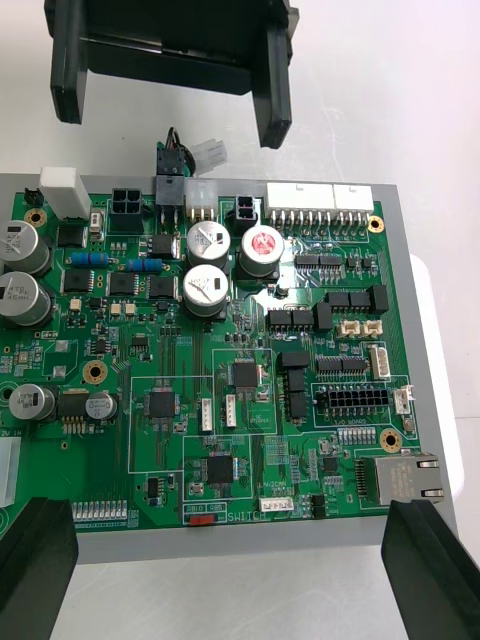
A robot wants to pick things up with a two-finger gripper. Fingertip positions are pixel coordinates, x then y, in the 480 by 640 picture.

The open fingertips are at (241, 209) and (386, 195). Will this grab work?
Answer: No

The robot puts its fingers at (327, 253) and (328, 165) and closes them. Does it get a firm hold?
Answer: Yes

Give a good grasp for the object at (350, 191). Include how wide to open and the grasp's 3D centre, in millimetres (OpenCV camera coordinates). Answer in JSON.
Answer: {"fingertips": [[313, 171], [320, 247]], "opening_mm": 41, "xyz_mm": [38, -53, 183]}

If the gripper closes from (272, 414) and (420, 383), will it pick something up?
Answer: Yes

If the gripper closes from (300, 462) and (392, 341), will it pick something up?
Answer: No

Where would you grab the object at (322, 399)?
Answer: [[345, 364], [353, 438]]

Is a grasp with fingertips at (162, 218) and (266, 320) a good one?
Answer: No

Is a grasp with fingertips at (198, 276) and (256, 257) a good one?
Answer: No

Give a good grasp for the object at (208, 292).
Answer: [[147, 296], [301, 240]]

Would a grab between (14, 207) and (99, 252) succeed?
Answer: No

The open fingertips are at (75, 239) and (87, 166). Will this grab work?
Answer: Yes

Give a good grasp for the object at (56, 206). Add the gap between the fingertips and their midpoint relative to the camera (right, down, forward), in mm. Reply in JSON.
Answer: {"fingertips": [[18, 197], [121, 206]], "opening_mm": 43, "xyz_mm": [-70, -51, 167]}

